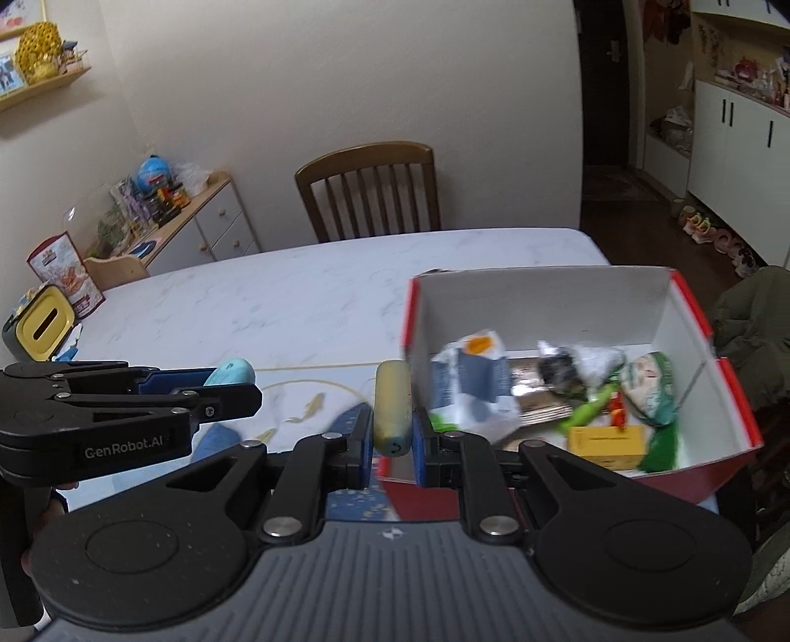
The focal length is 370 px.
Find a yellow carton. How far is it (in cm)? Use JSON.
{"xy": [605, 442], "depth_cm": 26.3}
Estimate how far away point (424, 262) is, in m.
0.56
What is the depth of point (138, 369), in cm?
17.5
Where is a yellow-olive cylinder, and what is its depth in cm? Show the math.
Location: (392, 407)
Edges: (373, 408), (411, 409)
Apparent span = √((411 - 373)² + (409 - 408)²) = 38 px
Actual span ≈ 1.5 cm
Distance from the camera = focal length × actual span / apparent span = 370 × 1.5 / 38 = 14.6 cm
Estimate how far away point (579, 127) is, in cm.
100.5
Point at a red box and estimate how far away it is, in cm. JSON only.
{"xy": [691, 306], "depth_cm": 25.7}
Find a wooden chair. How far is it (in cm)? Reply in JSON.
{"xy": [368, 190], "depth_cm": 116.8}
